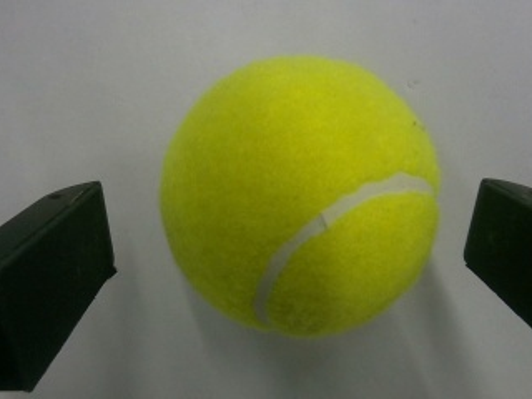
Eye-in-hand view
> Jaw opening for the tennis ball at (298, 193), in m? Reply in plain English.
The span of the tennis ball at (298, 193) from edge to edge is 0.057 m.
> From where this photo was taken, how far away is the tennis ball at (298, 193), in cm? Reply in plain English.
In camera coordinates, the tennis ball at (298, 193) has a depth of 6.1 cm.
